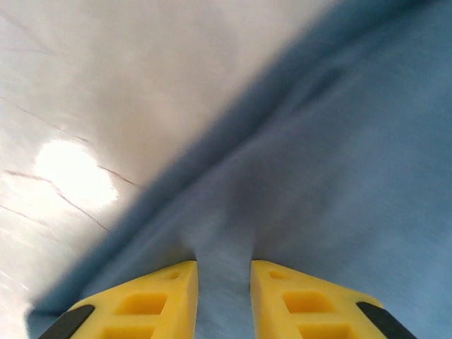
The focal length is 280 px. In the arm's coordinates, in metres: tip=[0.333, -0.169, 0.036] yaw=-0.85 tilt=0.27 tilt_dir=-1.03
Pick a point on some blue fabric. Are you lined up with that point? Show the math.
Blue fabric: pixel (320, 178)
Where the gripper would land: (220, 265)
Error right in the picture ≈ 0.035 m
Error up in the picture ≈ 0.029 m
Picture right, in the arm's axes = (cos(yaw), sin(yaw)) = (cos(-0.85), sin(-0.85)) = (0.660, -0.751)
Picture up, in the arm's axes = (-sin(yaw), cos(yaw)) = (0.751, 0.660)
Move = error right × picture right + error up × picture up = 0.035 × (0.660, -0.751) + 0.029 × (0.751, 0.660) = (0.045, -0.007) m
Target = tip + move = (0.333, -0.169) + (0.045, -0.007) = (0.378, -0.176) m
Distance to move = √(0.045² + (-0.007)²) = 0.046 m
Lined up (within 0.02 m)? 0.046 ≥ 0.02, so no
